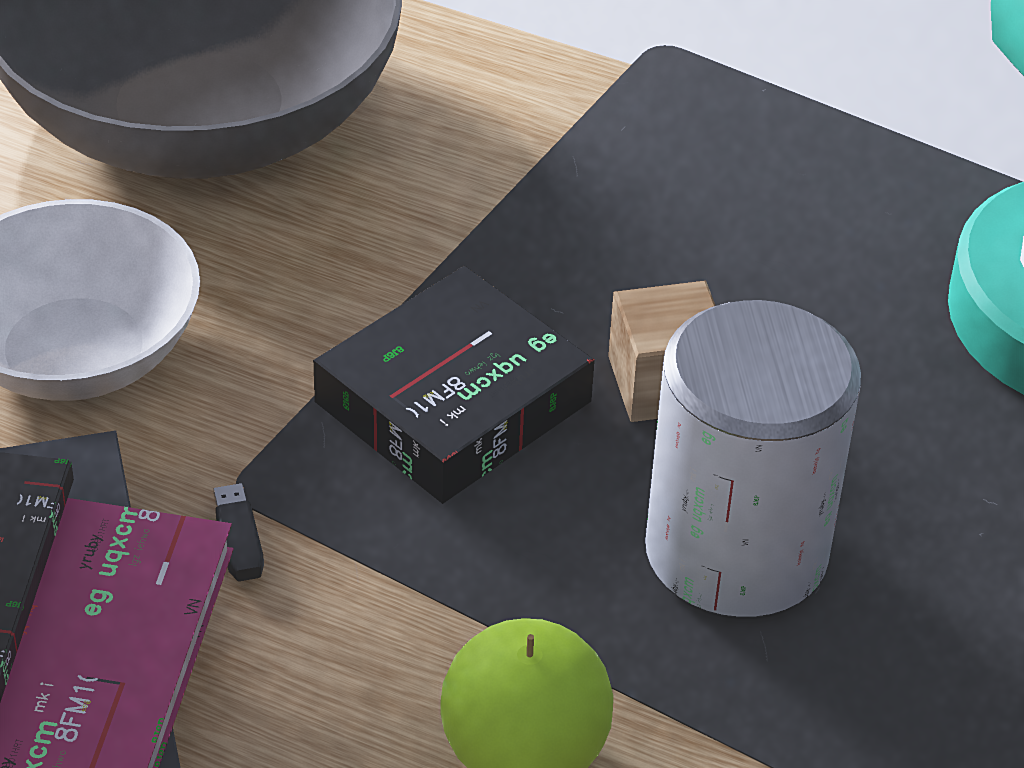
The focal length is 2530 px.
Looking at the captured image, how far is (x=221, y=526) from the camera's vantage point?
0.969 meters

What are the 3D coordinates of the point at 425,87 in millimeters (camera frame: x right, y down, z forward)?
(-42, -145, 1231)

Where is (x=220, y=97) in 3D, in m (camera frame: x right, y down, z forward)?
(-0.140, -0.138, 1.215)

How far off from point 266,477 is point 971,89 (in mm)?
1584

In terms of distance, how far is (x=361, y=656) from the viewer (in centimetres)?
98.1

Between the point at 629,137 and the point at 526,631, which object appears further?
the point at 629,137

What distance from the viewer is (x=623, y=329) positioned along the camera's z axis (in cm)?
106.3

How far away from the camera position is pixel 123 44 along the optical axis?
1.236 metres

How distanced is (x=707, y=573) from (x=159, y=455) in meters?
0.238

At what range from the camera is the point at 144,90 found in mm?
1217

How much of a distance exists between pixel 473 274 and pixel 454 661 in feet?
0.744

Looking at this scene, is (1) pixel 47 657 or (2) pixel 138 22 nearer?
(1) pixel 47 657

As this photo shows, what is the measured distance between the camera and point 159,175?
1.143 metres

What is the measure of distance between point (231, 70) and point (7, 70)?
137 mm

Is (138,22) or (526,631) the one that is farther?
(138,22)

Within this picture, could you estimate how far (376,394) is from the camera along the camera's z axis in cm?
104.3

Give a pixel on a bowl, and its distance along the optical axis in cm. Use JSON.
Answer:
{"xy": [89, 297], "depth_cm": 111.2}

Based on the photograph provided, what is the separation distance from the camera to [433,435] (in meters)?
1.028
